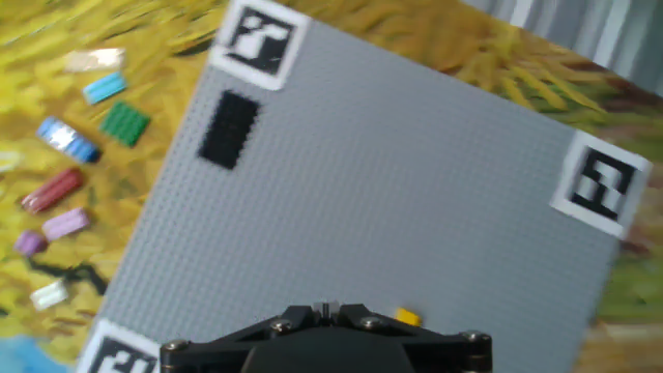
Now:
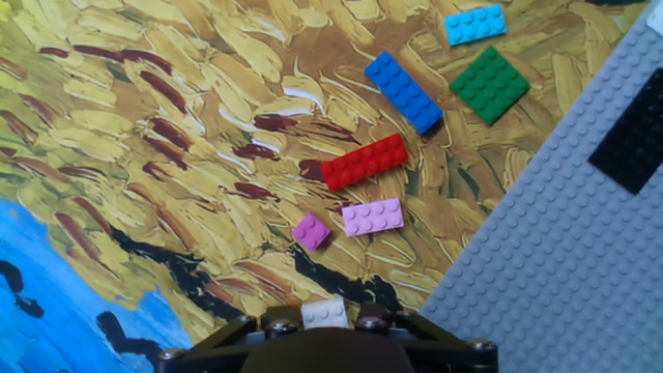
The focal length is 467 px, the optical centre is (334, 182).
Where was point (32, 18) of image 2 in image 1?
out of view
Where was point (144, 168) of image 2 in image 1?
out of view
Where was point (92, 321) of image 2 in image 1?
out of view
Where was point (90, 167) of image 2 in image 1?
out of view
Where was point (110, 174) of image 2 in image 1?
out of view
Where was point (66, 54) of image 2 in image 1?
out of view
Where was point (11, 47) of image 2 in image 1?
out of view
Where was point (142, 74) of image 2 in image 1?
out of view
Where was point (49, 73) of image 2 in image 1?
out of view
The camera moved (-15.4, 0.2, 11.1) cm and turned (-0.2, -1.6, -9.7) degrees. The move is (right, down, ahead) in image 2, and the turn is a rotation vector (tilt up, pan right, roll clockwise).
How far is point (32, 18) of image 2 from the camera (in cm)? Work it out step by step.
Same point in image 1: out of view, so can't triangulate
Depth by eye: about 27.2 cm
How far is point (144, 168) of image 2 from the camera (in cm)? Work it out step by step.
Same point in image 1: out of view, so can't triangulate
Depth by eye: about 26.8 cm
